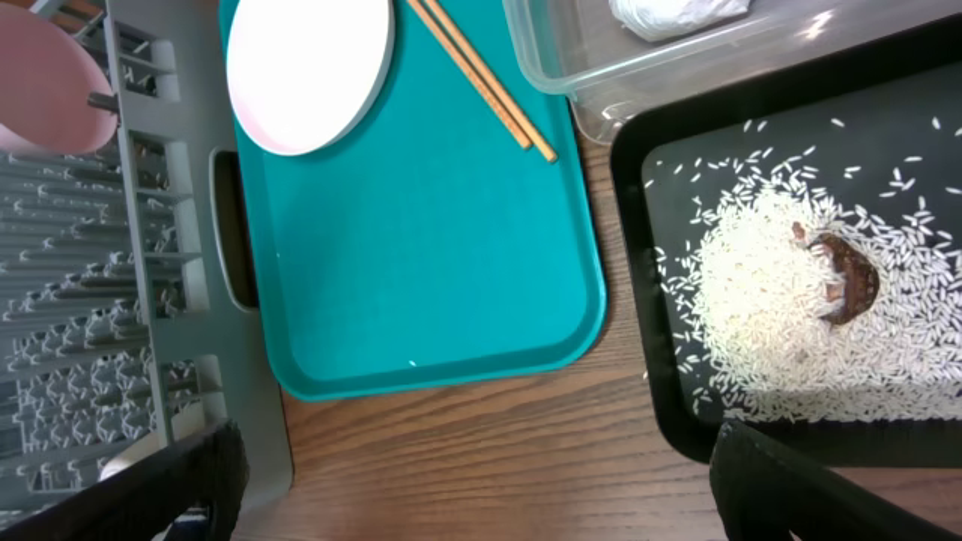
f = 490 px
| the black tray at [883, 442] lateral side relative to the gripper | Right |
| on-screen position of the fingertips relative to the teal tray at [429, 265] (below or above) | Below |
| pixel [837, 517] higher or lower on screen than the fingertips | Lower |
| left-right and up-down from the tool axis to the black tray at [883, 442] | Right: 199 mm; down: 105 mm |
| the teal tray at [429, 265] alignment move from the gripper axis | Left: 38 mm; down: 80 mm |
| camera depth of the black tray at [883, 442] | 237 mm |
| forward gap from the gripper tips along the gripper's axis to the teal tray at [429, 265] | 265 mm |
